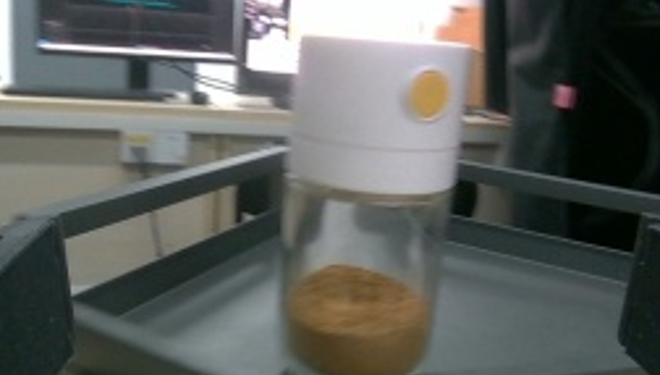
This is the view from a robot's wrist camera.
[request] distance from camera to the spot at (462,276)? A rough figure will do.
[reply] Seen from the camera, the spot at (462,276) lies at a depth of 36 cm.
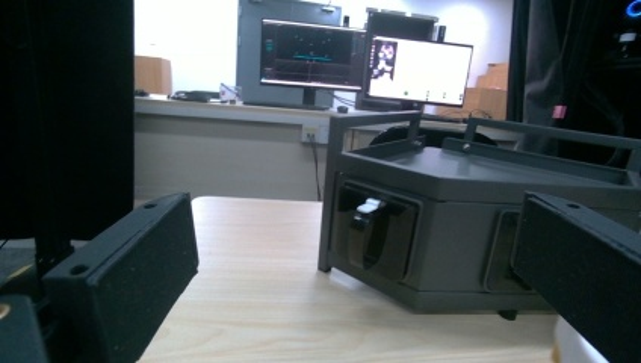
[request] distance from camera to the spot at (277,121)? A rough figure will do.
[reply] Seen from the camera, the spot at (277,121) lies at a depth of 160 cm.
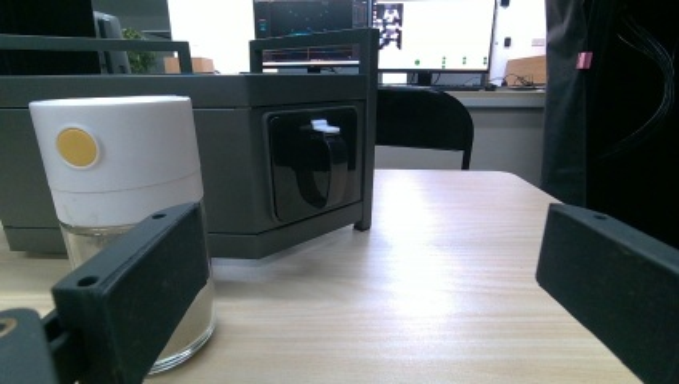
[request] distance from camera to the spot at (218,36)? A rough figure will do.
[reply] Seen from the camera, the spot at (218,36) lies at a depth of 378 cm.
